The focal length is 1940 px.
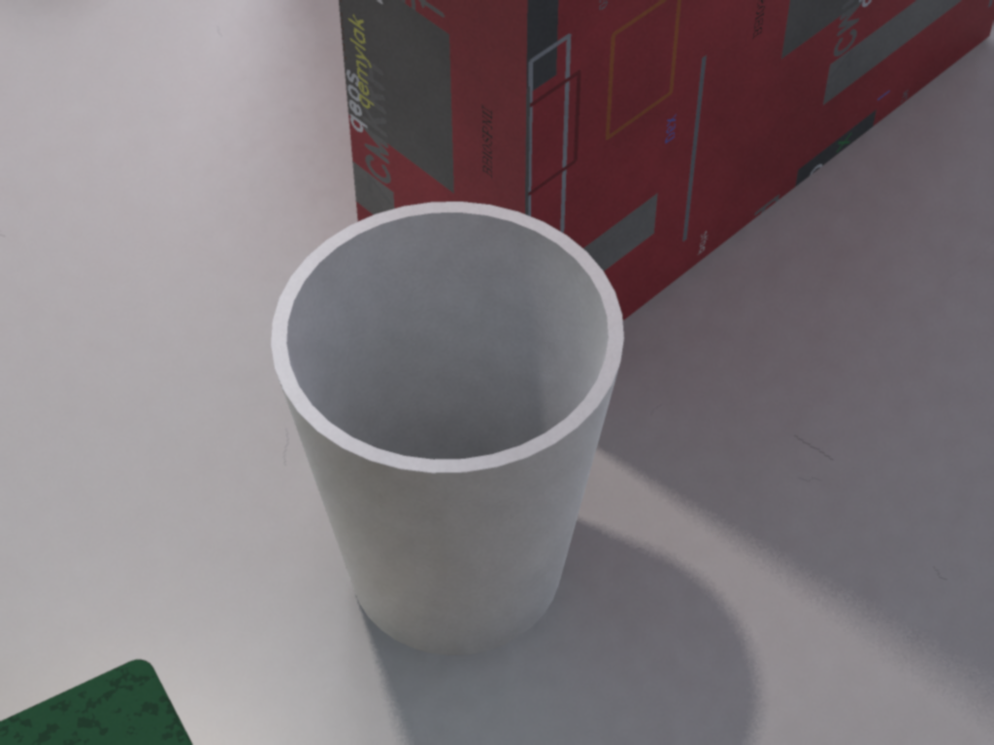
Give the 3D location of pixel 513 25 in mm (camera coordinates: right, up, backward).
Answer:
(3, 69, -384)

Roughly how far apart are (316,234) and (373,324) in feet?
0.332

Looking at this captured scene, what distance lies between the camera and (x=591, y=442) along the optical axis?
382 mm

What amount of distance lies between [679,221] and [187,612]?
15.3cm

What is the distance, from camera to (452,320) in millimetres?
420

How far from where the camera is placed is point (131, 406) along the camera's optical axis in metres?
0.474

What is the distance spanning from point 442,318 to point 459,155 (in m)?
0.038

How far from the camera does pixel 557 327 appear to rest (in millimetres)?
407

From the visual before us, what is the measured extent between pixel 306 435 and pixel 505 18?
91 mm

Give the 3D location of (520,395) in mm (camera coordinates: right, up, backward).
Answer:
(5, -5, -429)

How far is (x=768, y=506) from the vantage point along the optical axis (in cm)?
45.5

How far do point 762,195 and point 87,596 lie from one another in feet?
0.655

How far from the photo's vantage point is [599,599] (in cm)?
43.9

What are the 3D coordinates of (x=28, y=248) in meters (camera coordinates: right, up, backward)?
(-0.122, 0.032, -0.506)

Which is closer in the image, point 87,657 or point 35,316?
point 87,657

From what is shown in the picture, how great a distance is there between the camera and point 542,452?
36.2 cm

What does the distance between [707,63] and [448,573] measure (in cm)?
13.4

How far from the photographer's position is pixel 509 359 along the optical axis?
424mm

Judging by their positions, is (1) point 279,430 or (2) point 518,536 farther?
(1) point 279,430

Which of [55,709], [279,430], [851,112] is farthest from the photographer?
[851,112]

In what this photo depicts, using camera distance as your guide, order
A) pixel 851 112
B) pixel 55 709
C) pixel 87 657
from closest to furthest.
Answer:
pixel 55 709, pixel 87 657, pixel 851 112

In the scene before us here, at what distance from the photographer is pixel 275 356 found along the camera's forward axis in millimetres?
376
